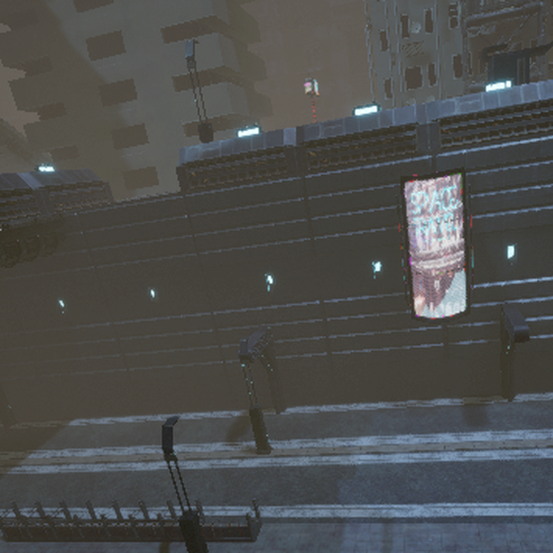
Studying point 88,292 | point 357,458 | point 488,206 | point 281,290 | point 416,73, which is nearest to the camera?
point 357,458

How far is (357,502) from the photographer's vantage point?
58.9ft

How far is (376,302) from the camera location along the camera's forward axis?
2459 centimetres

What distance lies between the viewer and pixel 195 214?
2604cm

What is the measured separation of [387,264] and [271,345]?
724 centimetres

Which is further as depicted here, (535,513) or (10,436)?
(10,436)

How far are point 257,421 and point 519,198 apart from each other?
602 inches

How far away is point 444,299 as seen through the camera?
23773 millimetres

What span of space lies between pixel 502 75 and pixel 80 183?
21.9 m

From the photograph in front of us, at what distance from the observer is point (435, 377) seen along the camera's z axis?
24853 millimetres

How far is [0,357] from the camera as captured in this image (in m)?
31.2

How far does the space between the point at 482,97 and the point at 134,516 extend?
23045 mm

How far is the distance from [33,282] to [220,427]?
13.2 meters

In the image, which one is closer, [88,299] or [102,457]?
[102,457]

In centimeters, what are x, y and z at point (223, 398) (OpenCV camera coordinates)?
(-301, 716, 2828)

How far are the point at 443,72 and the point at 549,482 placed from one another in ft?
89.6

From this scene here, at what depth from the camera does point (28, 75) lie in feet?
140

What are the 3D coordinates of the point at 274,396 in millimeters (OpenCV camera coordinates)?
(-49, 6629, 26380)

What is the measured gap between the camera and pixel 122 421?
2955cm

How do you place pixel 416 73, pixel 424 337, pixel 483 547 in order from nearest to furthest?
pixel 483 547 → pixel 424 337 → pixel 416 73

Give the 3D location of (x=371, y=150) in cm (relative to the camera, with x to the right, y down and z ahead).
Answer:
(438, -544, 2352)

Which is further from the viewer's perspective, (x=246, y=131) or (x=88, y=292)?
(x=88, y=292)

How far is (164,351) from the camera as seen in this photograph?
92.9 ft
